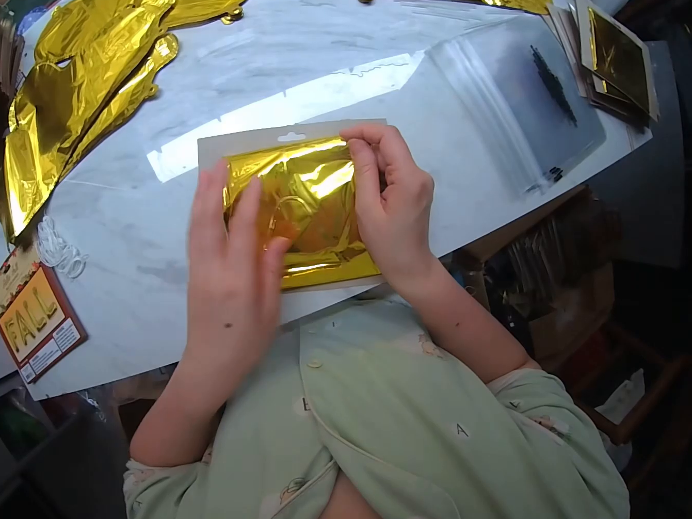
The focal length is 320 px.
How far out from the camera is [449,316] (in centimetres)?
29.0

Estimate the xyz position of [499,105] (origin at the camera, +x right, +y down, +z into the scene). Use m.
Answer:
(0.186, -0.175, 0.310)

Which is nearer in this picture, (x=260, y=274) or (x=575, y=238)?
(x=260, y=274)

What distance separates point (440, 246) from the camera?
317 mm

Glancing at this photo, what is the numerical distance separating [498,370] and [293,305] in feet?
0.779

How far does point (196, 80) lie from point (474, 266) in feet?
1.994

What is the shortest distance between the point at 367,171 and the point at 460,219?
0.405 feet

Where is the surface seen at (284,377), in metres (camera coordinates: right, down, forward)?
(-0.054, 0.108, 0.271)

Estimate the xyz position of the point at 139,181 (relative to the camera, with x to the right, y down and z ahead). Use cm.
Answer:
(-21.4, -8.0, 27.3)

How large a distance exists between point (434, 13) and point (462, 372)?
15.70 inches

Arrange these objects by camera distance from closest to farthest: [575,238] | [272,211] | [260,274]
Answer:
[260,274] < [272,211] < [575,238]

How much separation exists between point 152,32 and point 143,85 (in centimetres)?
7.4

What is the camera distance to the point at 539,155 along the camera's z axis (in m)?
0.324

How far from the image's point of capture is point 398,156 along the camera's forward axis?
0.232 meters

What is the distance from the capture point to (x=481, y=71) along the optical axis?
0.303 m

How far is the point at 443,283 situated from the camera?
0.283 meters

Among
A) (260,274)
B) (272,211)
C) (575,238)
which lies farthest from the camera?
(575,238)

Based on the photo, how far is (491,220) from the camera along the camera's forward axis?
322 millimetres

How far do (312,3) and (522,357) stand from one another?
1.564ft

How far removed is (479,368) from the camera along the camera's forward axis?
1.003ft

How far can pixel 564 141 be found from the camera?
32.8 cm
